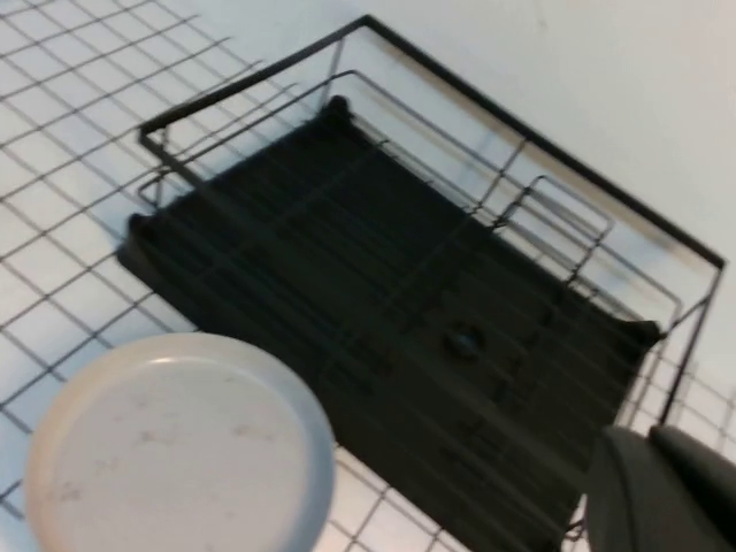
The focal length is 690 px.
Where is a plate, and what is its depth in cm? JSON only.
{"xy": [174, 443], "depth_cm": 46.8}
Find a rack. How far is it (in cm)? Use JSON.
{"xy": [404, 288], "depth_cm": 64.2}
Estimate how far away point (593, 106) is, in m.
0.644
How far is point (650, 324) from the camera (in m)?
0.697
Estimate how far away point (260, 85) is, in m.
0.772
